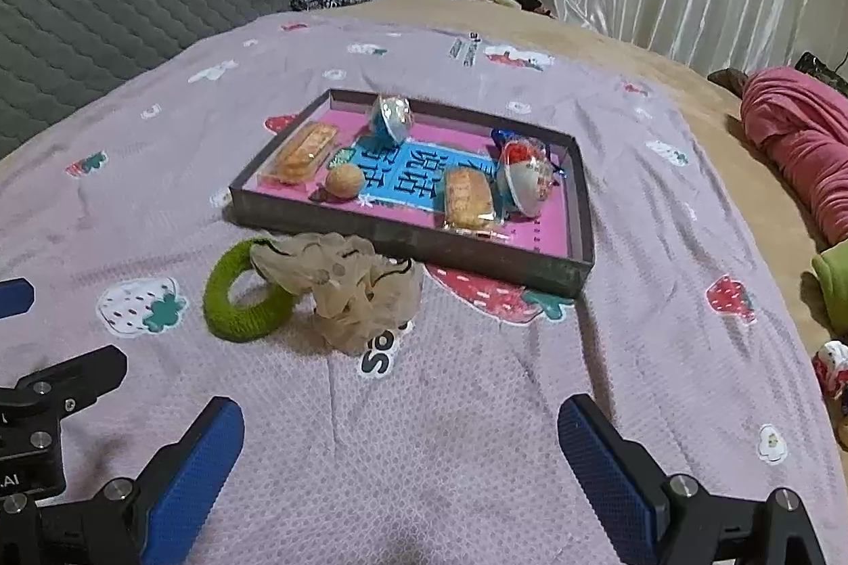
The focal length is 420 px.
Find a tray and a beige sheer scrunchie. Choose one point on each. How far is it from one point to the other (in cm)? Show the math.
Tray: pixel (548, 254), depth ~ 29.2 cm
Beige sheer scrunchie: pixel (367, 294), depth ~ 24.1 cm
Gap in the image plane ~ 13.0 cm
Depth gap = 29.2 - 24.1 = 5.1 cm
Straight-line distance = sqrt(gap in the image plane**2 + depth gap**2) = sqrt(13.0**2 + 5.1**2) = 14.0 cm
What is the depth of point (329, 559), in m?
0.16
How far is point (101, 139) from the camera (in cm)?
40.9
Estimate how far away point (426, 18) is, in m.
0.97
